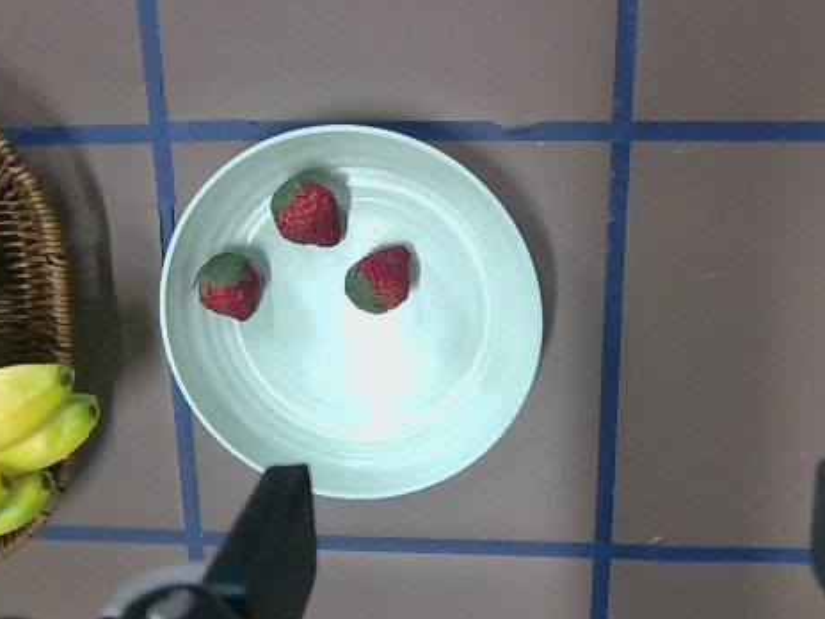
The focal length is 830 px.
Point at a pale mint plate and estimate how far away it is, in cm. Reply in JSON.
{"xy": [452, 426], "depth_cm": 45.3}
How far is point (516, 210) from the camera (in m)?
0.434
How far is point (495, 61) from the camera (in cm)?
41.7
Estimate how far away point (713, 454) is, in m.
0.459
